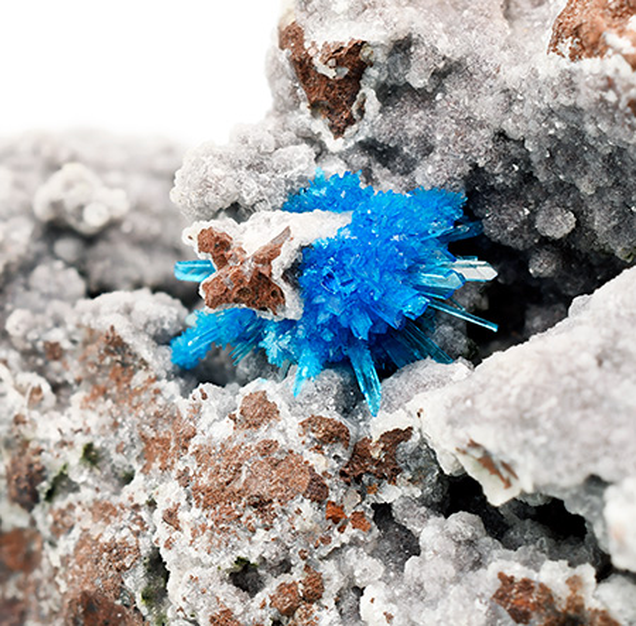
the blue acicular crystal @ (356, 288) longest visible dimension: 1.2 centimeters.
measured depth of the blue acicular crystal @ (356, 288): 4.3 centimeters.
